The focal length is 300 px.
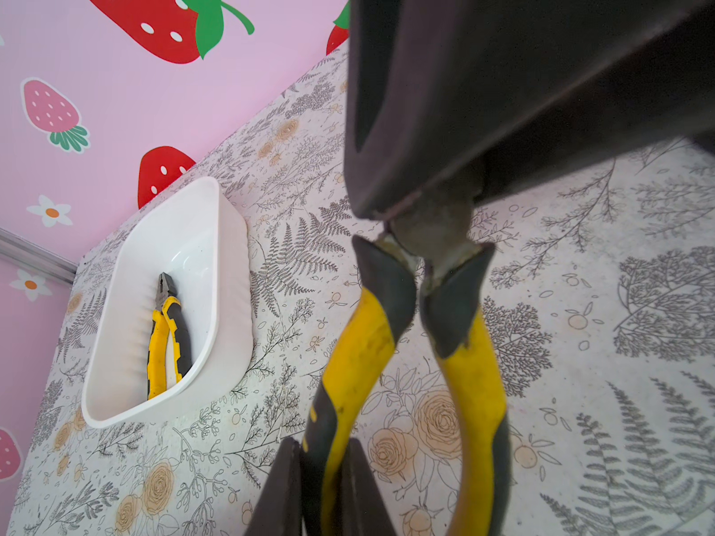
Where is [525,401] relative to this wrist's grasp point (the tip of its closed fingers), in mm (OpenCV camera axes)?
(103, 18, 84)

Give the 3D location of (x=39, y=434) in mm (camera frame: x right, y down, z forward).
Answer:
(-422, 206, 353)

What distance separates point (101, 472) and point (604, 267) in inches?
18.39

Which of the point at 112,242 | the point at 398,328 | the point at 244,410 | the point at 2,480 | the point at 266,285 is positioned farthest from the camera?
the point at 112,242

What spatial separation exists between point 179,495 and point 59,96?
54.0cm

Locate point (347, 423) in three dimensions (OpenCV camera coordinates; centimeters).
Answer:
(-0.2, 3.2, 6.4)

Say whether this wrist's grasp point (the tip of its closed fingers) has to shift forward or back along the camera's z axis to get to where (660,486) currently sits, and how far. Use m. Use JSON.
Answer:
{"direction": "forward", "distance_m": 0.051}

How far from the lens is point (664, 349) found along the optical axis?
16.6 cm

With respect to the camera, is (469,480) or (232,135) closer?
(469,480)

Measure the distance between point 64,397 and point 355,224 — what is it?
45.0cm

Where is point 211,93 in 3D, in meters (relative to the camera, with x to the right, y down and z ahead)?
(-0.243, -0.269, 0.484)

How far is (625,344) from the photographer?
172 millimetres

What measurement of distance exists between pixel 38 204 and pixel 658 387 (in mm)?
799

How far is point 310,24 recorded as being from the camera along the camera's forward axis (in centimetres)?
47.8

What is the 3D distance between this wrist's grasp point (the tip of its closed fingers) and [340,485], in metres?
0.02

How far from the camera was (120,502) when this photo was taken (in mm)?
256

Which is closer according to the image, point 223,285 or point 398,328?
point 398,328

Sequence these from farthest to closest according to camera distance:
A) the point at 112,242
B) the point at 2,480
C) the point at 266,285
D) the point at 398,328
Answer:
the point at 112,242
the point at 2,480
the point at 266,285
the point at 398,328

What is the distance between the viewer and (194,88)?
47.2cm

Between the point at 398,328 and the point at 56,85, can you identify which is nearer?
the point at 398,328

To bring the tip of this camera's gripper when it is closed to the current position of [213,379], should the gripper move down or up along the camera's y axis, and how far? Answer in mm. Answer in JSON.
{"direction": "down", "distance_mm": 30}

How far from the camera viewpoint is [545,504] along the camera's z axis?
0.505 feet

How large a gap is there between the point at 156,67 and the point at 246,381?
18.34 inches

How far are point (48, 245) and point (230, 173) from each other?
1.401 ft

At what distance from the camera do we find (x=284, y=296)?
28.7cm

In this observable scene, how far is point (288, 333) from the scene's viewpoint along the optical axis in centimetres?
26.6

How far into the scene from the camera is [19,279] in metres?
0.49
